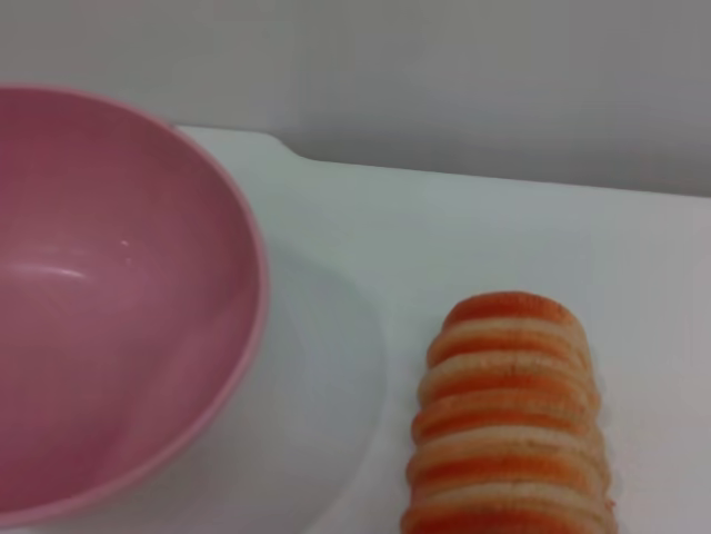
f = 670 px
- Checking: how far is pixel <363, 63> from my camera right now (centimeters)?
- approx. 39.3 centimeters
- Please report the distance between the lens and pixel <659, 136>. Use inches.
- approx. 14.2 inches
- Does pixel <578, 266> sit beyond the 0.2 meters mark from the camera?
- yes
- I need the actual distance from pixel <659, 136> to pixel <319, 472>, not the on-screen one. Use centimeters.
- approx. 24.6 centimeters
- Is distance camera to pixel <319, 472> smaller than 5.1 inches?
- no
